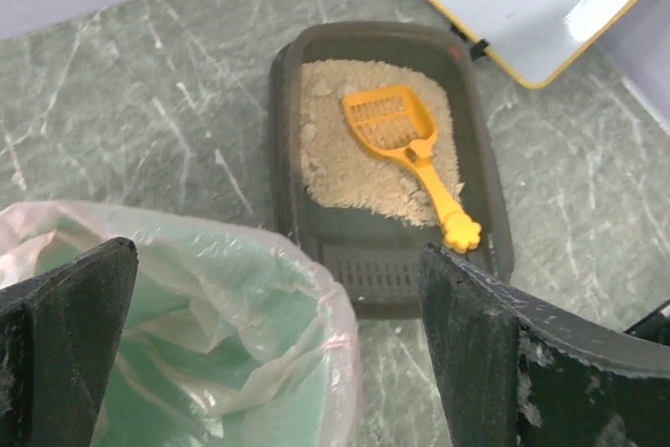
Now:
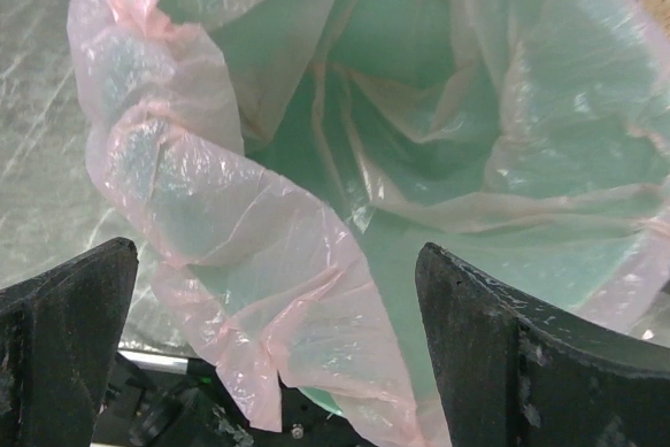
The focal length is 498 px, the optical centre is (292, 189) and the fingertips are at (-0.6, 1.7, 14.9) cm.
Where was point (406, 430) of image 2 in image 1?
out of view
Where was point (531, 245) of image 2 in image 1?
[295, 391]
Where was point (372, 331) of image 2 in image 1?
out of view
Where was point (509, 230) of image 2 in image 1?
[285, 384]
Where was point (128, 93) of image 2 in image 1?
out of view
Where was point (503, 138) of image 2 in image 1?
[238, 329]
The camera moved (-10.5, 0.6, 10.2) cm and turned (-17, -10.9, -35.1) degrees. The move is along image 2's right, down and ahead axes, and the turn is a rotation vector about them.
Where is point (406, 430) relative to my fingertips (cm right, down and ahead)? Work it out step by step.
Match in image 1: out of view, so can't triangulate
Depth by eye ≈ 17.5 cm
Right of the camera = (x − centre x) × depth / focal length = (406 − 292) × 17.5 / 498 = 4.0 cm
Down from the camera = (y − centre y) × depth / focal length = (430 − 189) × 17.5 / 498 = 8.5 cm
From the fingertips = (right, down, depth) − fingertips = (4.0, 8.5, 17.5) − (-0.6, 1.7, 14.9) = (4.6, 6.8, 2.6) cm
Would closing now pinch that exact spot? no
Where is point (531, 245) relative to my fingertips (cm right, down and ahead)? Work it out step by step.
Match in image 1: (295, 391)
Lens distortion: small
With the camera's turn undone = (295, 391) rotated by (17, 10.9, 35.1) degrees = (315, 236)
Parallax in x = 315 − 531 = -216 px
Pixels from centre = 315 − 292 = 23 px
Depth = (focal length × move right − pixels from centre × move ahead) / parallax = (498 × (-10.5) − 23 × 10.2) / (-216) = (-5229 − 234.6) / (-216) = -5463.6 / (-216) = 25.3 cm
Right of the camera = (x − centre x) × depth / focal length = (531 − 292) × 25.3 / 498 = 12.1 cm
Down from the camera = (y − centre y) × depth / focal length = (245 − 189) × 25.3 / 498 = 2.8 cm
From the fingertips = (right, down, depth) − fingertips = (12.1, 2.8, 25.3) − (-0.6, 1.7, 14.9) = (12.7, 1.1, 10.4) cm
Would closing now pinch that exact spot? no
